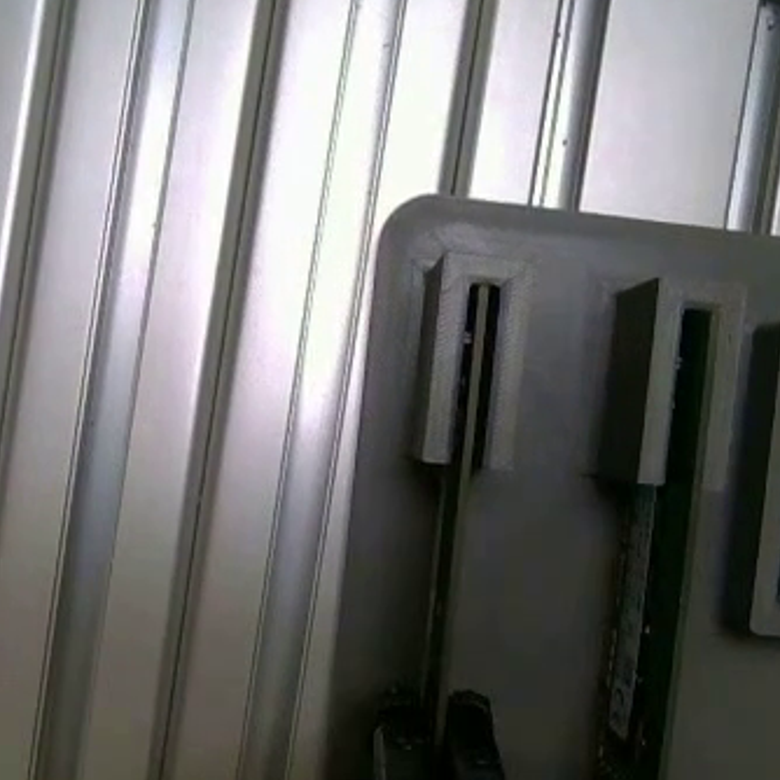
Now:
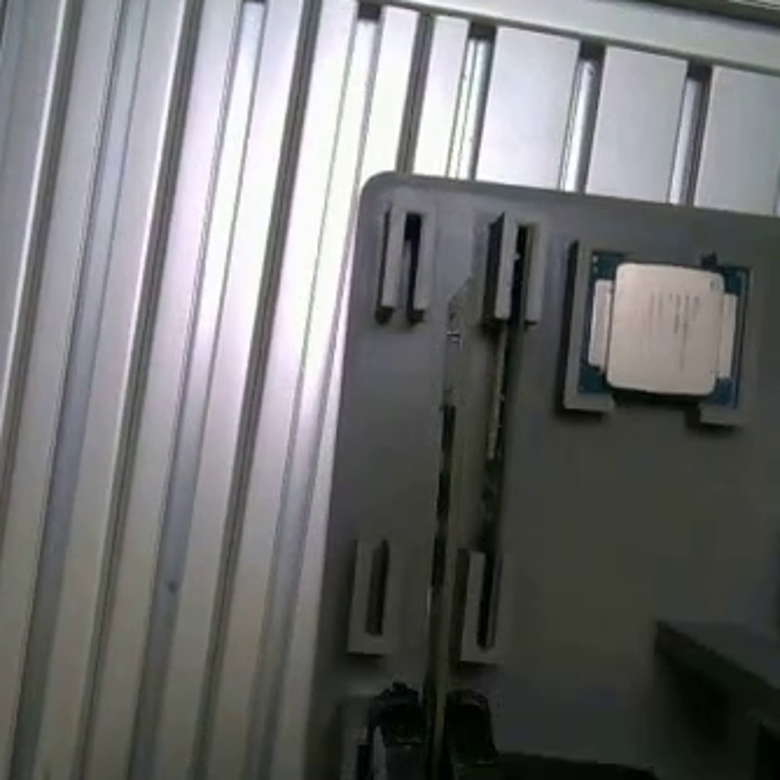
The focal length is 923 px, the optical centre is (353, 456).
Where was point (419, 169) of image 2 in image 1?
[481, 191]
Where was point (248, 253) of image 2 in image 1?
[174, 343]
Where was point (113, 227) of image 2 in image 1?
out of view
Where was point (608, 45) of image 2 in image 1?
out of view
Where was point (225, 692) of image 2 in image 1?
out of view
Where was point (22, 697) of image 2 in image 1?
out of view
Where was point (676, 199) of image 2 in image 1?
out of view
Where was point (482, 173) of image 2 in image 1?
[593, 200]
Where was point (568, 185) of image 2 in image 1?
[742, 221]
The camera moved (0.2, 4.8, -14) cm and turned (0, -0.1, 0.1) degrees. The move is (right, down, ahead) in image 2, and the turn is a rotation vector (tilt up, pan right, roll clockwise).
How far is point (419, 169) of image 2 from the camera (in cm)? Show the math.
In image 1: (481, 191)
Lens distortion: small
Corrected for the turn = (481, 191) rotated by (0, 0.1, -0.1) degrees = (482, 191)
Shift in x = 482 - 419 = 63 px
Pixels from centre = 482 - 353 = 129 px
Depth = (focal length · move right - pixels from centre · move ahead) / shift = (923 · 0.2 - 129 · (-14)) / 63 = (184.6 - (-1806)) / 63 = 1990.6 / 63 = 31.6 cm
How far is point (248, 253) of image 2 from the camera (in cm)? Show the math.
In image 1: (174, 343)
Lens distortion: small
Corrected for the turn = (174, 343) rotated by (0, 0.1, -0.1) degrees = (175, 343)
Shift in y = 343 - 253 = 90 px
Pixels from centre = 343 - 456 = -113 px
Depth = (focal length · move down - pixels from centre · move ahead) / shift = (923 · 4.8 - (-113) · (-14)) / 90 = (4430.4 - 1582) / 90 = 2848.4 / 90 = 31.6 cm
